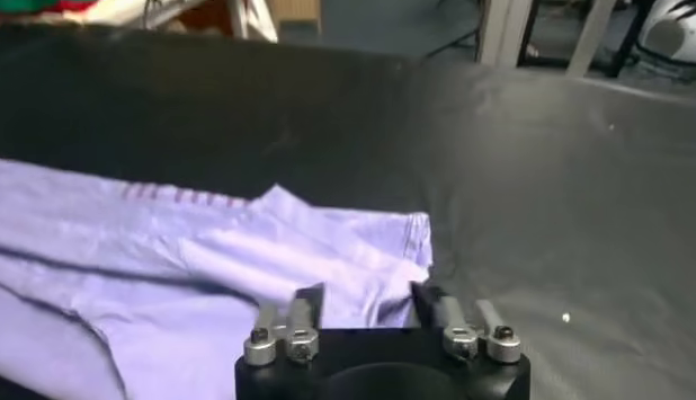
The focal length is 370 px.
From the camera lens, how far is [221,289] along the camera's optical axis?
0.285 metres

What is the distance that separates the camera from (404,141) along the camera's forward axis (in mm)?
429

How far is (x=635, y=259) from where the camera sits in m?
0.302

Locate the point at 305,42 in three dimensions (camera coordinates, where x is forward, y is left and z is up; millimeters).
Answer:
(2628, 298, 1111)

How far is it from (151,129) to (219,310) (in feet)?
1.002

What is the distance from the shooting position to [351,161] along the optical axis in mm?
408

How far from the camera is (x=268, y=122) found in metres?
0.472

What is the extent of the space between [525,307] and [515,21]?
43.41 inches

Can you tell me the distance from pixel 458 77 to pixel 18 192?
540 mm

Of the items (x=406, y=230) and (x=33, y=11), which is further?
(x=33, y=11)

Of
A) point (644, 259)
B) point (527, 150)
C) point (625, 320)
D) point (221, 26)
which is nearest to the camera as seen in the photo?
point (625, 320)

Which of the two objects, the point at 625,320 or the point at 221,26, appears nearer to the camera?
the point at 625,320

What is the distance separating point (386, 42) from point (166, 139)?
2400 millimetres

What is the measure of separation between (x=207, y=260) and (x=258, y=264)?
3.9 cm

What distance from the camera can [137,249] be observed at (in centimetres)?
30.0

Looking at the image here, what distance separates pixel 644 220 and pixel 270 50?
0.561m

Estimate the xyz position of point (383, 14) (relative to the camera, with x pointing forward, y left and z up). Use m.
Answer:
(2.958, -0.283, 1.478)

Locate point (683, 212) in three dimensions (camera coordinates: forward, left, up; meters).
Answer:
(0.336, -0.310, -0.011)

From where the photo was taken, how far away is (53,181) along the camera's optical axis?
388 mm

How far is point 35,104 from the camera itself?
0.537 m

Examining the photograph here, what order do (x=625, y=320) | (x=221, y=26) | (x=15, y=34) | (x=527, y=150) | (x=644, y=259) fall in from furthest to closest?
(x=221, y=26)
(x=15, y=34)
(x=527, y=150)
(x=644, y=259)
(x=625, y=320)

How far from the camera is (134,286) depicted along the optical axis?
0.950ft

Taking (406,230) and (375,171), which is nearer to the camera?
(406,230)
